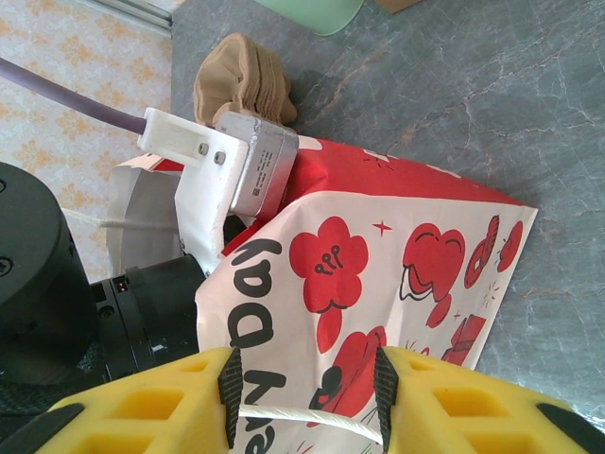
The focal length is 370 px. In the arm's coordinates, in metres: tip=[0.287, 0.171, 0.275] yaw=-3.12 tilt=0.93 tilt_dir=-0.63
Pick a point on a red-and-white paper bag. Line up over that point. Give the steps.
Red-and-white paper bag: pixel (385, 250)
Where the gripper would land: (563, 285)
Error right in the picture: about -0.033 m
Error up in the picture: about 0.027 m
Picture right, in the arm's axes = (cos(yaw), sin(yaw)) = (cos(-3.12), sin(-3.12)) = (-1.000, -0.022)
Picture up, in the arm's axes = (-sin(yaw), cos(yaw)) = (0.022, -1.000)
Move = error right * picture right + error up * picture up = -0.033 * (-1.000, -0.022) + 0.027 * (0.022, -1.000) = (0.034, -0.026) m
New position = tip + move = (0.287, 0.171) + (0.034, -0.026) = (0.321, 0.145) m
Length of the move = sqrt(0.034^2 + (-0.026)^2) = 0.043 m
Lined up before moving (within 0.02 m)? 0.043 >= 0.02, so no
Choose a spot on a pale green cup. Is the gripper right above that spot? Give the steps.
Pale green cup: pixel (326, 18)
Where the gripper would land: (563, 285)
Error right in the picture: about -0.205 m
Error up in the picture: about 0.281 m
Picture right, in the arm's axes = (cos(yaw), sin(yaw)) = (cos(-3.12), sin(-3.12)) = (-1.000, -0.022)
Picture up, in the arm's axes = (-sin(yaw), cos(yaw)) = (0.022, -1.000)
Move = error right * picture right + error up * picture up = -0.205 * (-1.000, -0.022) + 0.281 * (0.022, -1.000) = (0.211, -0.276) m
New position = tip + move = (0.287, 0.171) + (0.211, -0.276) = (0.498, -0.105) m
Length of the move = sqrt(0.211^2 + (-0.276)^2) = 0.347 m
Lined up (within 0.02 m)? 0.347 >= 0.02, so no
